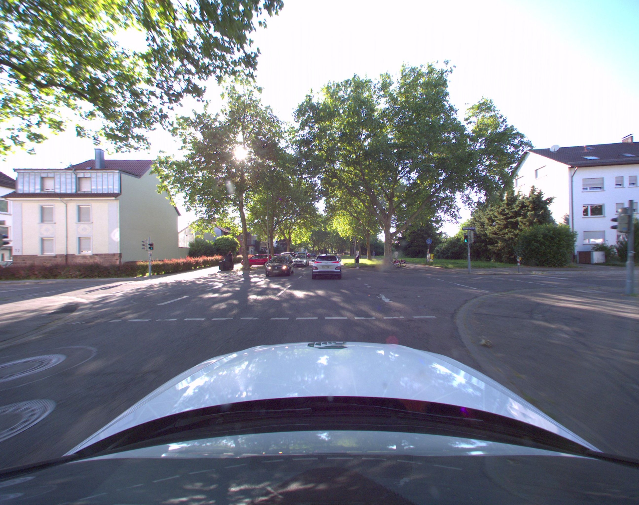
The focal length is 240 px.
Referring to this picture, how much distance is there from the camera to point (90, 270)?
19273mm

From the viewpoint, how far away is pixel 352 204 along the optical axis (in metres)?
35.4

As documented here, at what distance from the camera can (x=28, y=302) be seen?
949 centimetres

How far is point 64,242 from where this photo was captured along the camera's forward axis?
22.8 m

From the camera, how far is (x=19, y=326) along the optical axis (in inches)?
218

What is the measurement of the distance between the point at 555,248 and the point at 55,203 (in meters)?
45.8

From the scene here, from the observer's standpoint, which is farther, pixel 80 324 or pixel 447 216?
pixel 447 216

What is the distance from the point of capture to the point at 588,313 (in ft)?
19.7

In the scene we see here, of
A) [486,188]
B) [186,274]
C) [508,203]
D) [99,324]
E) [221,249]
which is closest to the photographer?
[99,324]

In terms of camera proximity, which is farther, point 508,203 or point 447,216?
point 508,203

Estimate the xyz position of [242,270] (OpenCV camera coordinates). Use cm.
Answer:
(-802, 184, 2357)

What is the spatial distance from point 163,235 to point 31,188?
11323 mm

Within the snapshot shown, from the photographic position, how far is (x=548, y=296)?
8402 mm

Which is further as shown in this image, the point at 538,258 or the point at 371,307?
the point at 538,258

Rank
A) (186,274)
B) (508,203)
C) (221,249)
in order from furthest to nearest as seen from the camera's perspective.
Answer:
(221,249) > (508,203) > (186,274)

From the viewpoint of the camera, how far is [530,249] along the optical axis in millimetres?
21911

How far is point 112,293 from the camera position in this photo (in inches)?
448

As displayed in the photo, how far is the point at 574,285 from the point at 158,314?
16.8m

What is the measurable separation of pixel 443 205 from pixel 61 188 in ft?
123

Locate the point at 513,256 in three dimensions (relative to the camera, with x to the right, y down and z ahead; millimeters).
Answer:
(20770, 603, 26231)

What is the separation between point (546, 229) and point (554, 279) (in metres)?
11.0

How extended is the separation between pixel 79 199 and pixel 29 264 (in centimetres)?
771

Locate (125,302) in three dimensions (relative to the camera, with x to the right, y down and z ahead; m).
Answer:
(-7.28, 1.85, 8.77)
